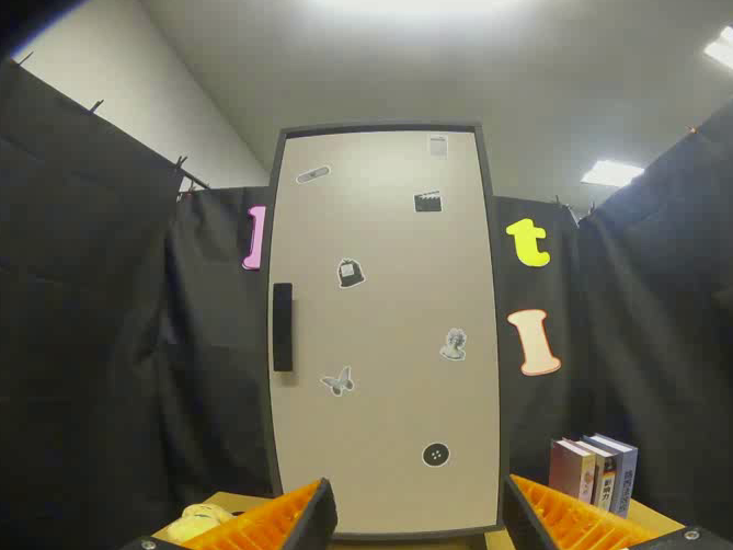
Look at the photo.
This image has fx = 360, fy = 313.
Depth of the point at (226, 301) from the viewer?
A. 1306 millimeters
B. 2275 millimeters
A.
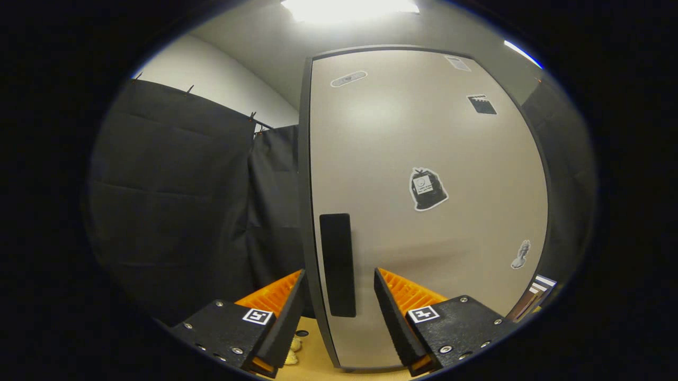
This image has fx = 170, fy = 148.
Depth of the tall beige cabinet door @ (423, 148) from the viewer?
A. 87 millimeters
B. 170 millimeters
B.
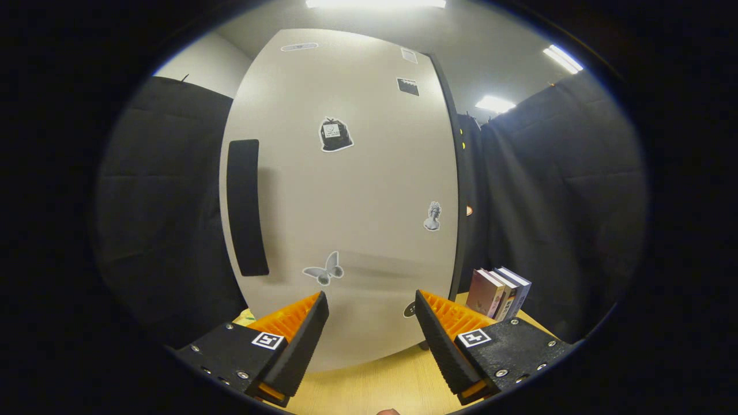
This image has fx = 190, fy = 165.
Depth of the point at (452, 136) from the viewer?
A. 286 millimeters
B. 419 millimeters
A.
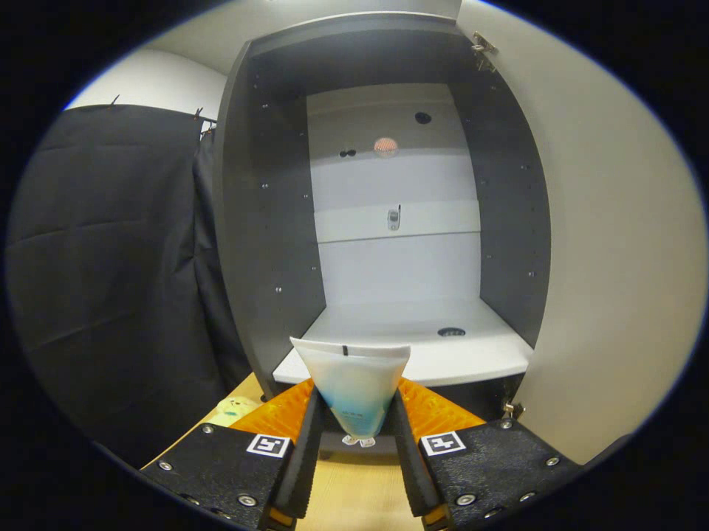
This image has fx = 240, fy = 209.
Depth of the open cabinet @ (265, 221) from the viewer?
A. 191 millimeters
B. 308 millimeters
B.
